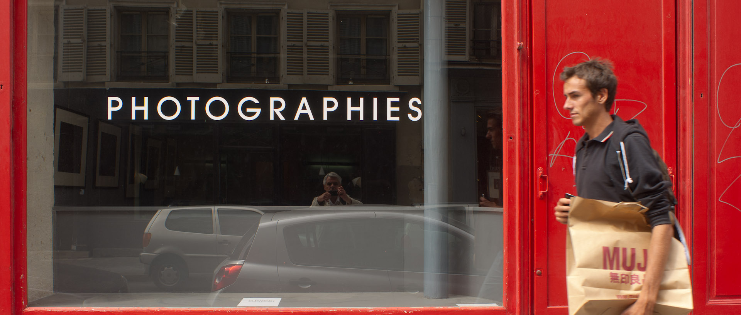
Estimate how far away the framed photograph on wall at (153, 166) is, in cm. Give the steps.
Endpoints: (153, 138), (149, 188)
Real size: about 36.7 cm
Apparent size = sqrt((153 - 149)^2 + (188 - 138)^2) = 50 px
Focal length: about 500 px
Distance = focal length * real size / apparent size = 500 * 36.7 / 50 = 367.0 cm
